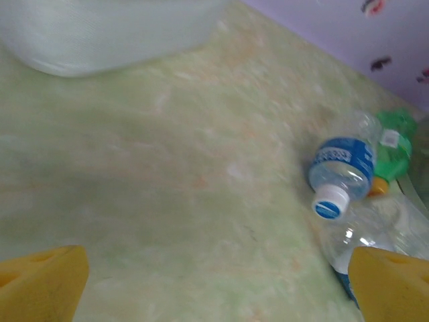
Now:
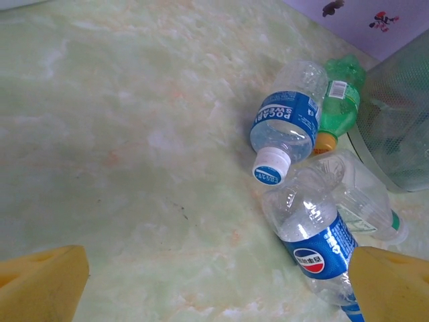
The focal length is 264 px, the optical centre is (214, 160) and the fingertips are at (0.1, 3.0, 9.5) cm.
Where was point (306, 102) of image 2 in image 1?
[363, 148]
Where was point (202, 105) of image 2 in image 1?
[268, 144]
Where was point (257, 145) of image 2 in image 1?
[315, 182]
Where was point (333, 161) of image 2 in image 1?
[387, 204]
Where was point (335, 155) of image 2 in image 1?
[389, 198]
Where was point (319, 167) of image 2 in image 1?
[374, 208]
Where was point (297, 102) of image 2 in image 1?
[355, 147]
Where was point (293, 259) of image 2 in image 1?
[348, 294]
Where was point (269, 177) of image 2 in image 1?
[328, 211]
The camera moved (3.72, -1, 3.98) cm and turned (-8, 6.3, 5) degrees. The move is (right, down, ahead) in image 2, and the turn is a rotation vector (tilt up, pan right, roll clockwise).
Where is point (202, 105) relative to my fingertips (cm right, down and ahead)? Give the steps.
Same point in image 1: (268, 144)
Lens distortion: small
Corrected for the turn = (268, 144) rotated by (8, -6.3, -5) degrees = (236, 104)
Disparity in x = 236 - 202 = 34 px
Pixels from centre = 236 - 214 = 22 px
Depth = (focal length * move right - pixels from centre * move ahead) / disparity = (264 * 3.72 - 22 * 3.98) / 34 = (982.08 - 87.56) / 34 = 894.52 / 34 = 26.3 cm
Right of the camera = (x - centre x) * depth / focal length = (202 - 214) * 26.3 / 264 = -1.2 cm
Down from the camera = (y - centre y) * depth / focal length = (105 - 160) * 26.3 / 264 = -5.5 cm
Offset = (right, down, depth) - fingertips = (-1.2, -5.5, 26.3) - (0.1, 3.0, 9.5) = (-1.3, -8.5, 16.8) cm
Is that point where the fingertips would close? no
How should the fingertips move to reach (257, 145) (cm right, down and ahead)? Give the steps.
Same point in image 1: (315, 182)
Lens distortion: small
Corrected for the turn = (315, 182) rotated by (8, -6.3, -5) degrees = (283, 138)
Disparity in x = 283 - 257 = 26 px
Pixels from centre = 283 - 214 = 69 px
Depth = (focal length * move right - pixels from centre * move ahead) / disparity = (264 * 3.72 - 69 * 3.98) / 26 = (982.08 - 274.62) / 26 = 707.46 / 26 = 27.2 cm
Right of the camera = (x - centre x) * depth / focal length = (257 - 214) * 27.2 / 264 = 4.4 cm
Down from the camera = (y - centre y) * depth / focal length = (145 - 160) * 27.2 / 264 = -1.5 cm
Offset = (right, down, depth) - fingertips = (4.4, -1.5, 27.2) - (0.1, 3.0, 9.5) = (4.3, -4.5, 17.7) cm
Is that point where the fingertips would close? no
